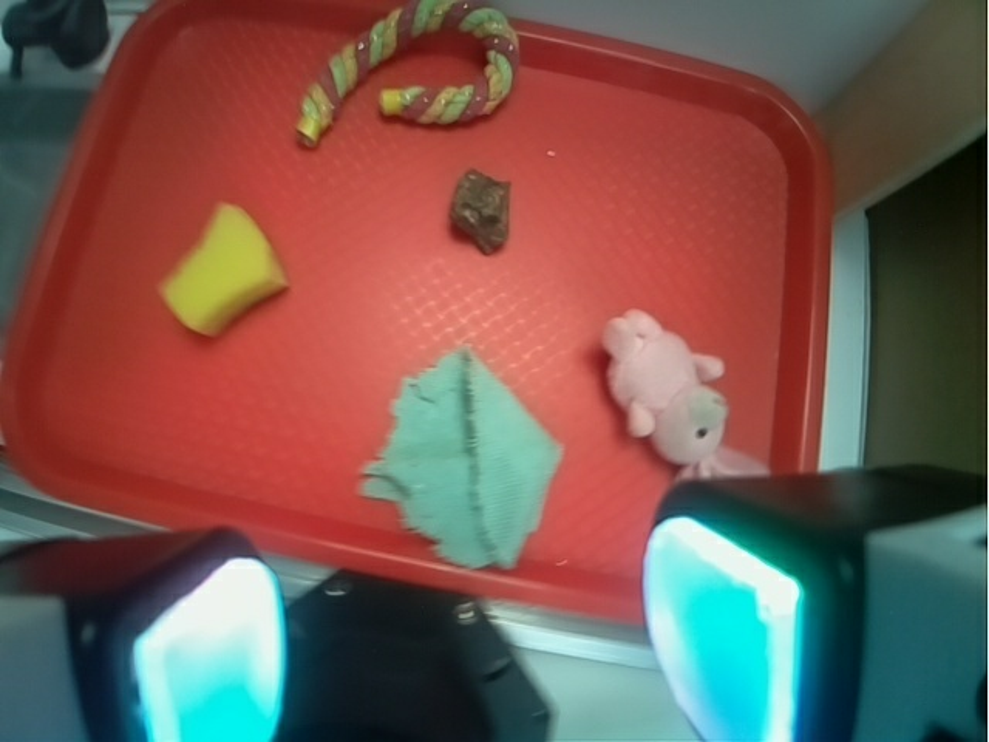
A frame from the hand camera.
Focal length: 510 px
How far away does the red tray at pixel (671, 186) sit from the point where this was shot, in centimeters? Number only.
30.3
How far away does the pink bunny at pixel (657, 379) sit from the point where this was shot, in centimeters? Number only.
25.1
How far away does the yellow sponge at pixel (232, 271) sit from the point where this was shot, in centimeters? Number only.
23.9
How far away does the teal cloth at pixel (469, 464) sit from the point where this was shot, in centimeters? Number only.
24.9
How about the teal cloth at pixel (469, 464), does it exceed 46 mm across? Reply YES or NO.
YES
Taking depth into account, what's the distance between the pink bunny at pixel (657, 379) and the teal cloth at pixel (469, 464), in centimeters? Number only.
10.2
